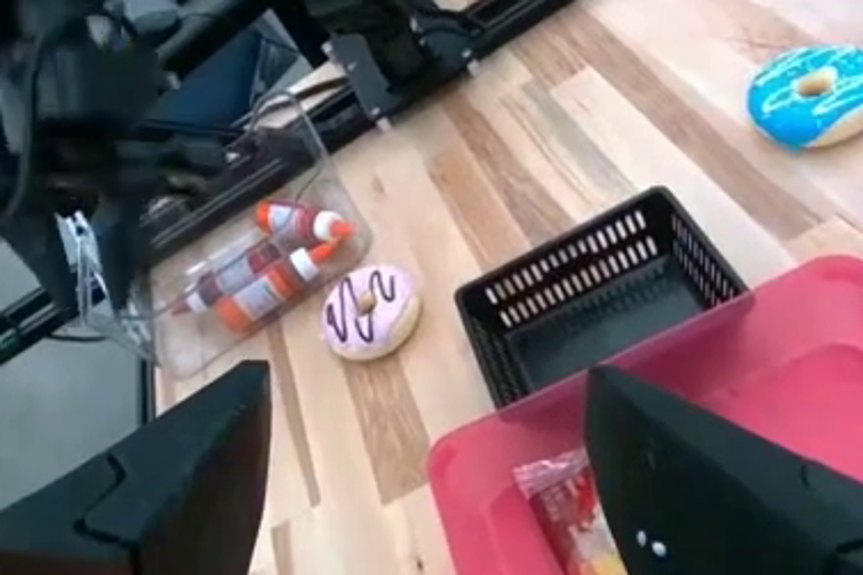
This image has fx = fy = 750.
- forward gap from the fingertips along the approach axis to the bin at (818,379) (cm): 27.0
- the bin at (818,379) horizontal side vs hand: right
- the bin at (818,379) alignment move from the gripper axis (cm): 24.4 to the right, 14.7 down
